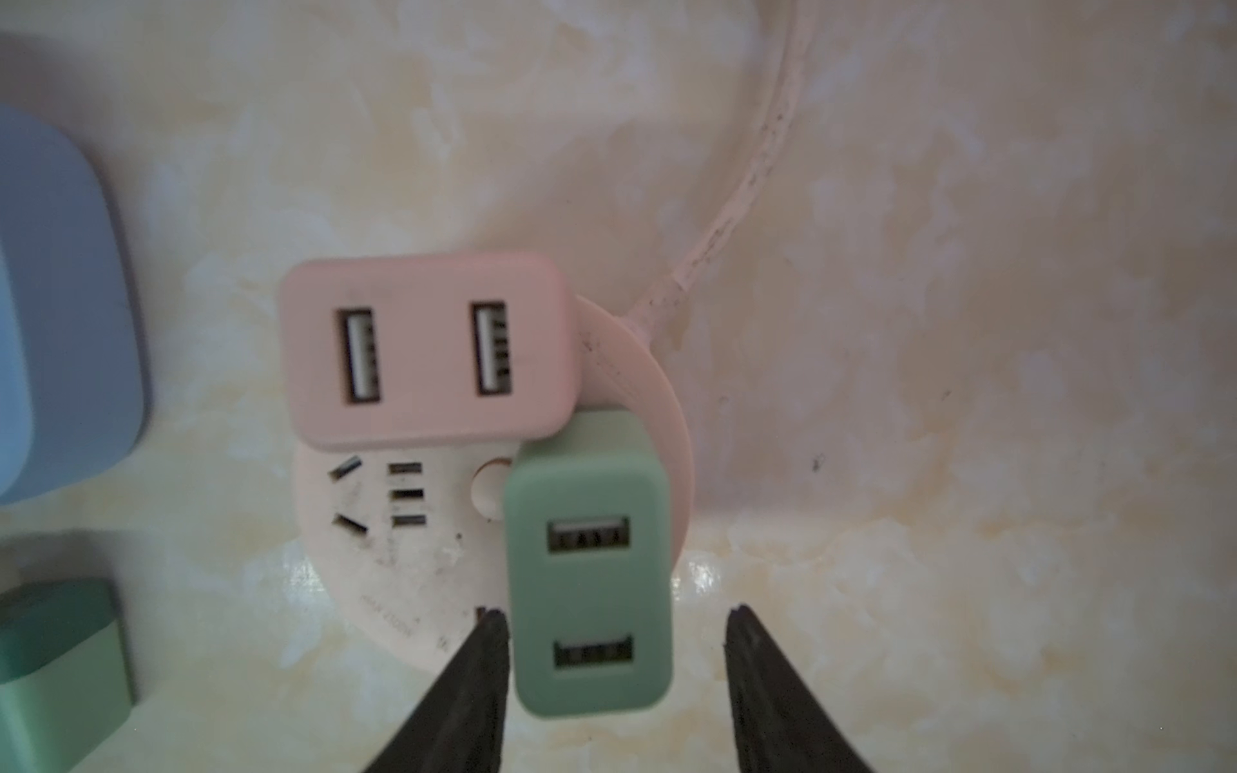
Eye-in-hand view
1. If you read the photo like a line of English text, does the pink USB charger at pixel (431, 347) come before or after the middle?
before
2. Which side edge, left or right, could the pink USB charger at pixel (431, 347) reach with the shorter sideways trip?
left
